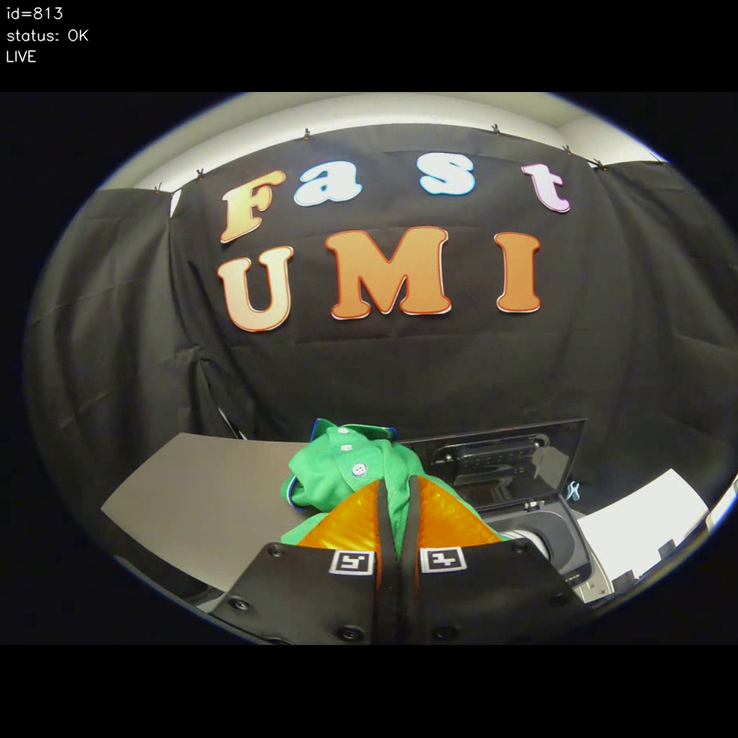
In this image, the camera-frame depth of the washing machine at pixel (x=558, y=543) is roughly 11.6 in.
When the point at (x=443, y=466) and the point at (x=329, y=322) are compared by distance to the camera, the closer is the point at (x=443, y=466).
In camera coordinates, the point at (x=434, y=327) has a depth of 32.3 in.
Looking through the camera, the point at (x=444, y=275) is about 29.8 in away.
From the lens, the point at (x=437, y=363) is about 33.8 in away.
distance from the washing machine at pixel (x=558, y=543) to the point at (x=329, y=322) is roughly 38.5 in
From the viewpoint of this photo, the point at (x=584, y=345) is 28.2 in away.
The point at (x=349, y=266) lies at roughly 31.1 in from the camera.
